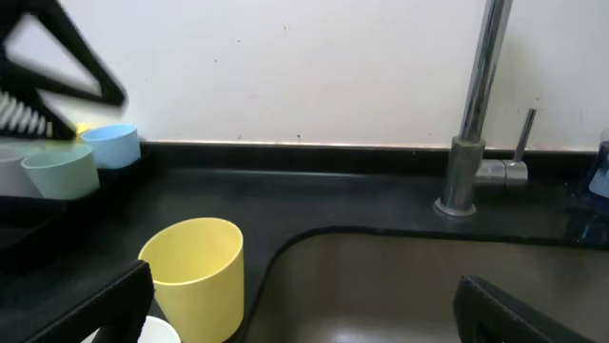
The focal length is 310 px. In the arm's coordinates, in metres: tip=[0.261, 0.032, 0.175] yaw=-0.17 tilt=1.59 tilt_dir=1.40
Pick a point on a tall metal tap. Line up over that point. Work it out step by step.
Tall metal tap: at (476, 105)
Where the gripper would land: below the image
Error right in the image ≈ 0.184 m
Error up in the image ≈ 0.269 m
Image right, in the arm's axes = (cos(yaw), sin(yaw)) = (cos(-0.17), sin(-0.17)) = (0.986, -0.169)
Image up, in the arm's axes = (-sin(yaw), cos(yaw)) = (0.169, 0.986)
Move = error right × image right + error up × image up = 0.184 × (0.986, -0.169) + 0.269 × (0.169, 0.986) = (0.227, 0.234) m
Goal = tip + move = (0.261, 0.032) + (0.227, 0.234) = (0.488, 0.266) m
Distance to move = √(0.227² + 0.234²) = 0.326 m
Already lined up (within 0.02 m)? 0.326 ≥ 0.02, so no
